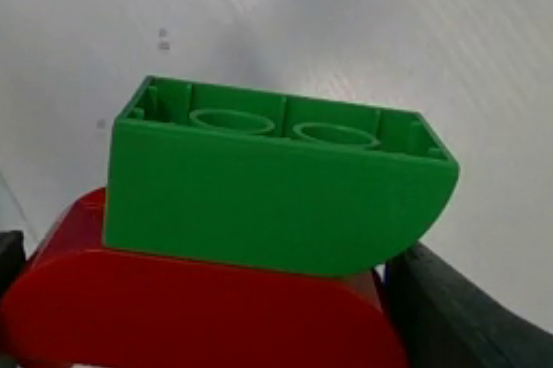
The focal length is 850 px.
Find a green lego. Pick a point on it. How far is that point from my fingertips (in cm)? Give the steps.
Where the fingertips would meet: pixel (202, 255), depth ≈ 14.9 cm
Green lego: pixel (229, 175), depth ≈ 11.4 cm
Forward = object depth − fingertip depth = 11.4 − 14.9 = -3.5 cm
Right of the fingertips ≈ 0.5 cm
Down from the fingertips ≈ -1.5 cm
Total distance = √(forward² + right² + down²) = √((-3.5)² + 0.5² + (-1.5)²) = 3.8 cm
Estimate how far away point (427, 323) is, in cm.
11.4
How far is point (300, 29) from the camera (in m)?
0.321
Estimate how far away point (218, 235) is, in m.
0.118
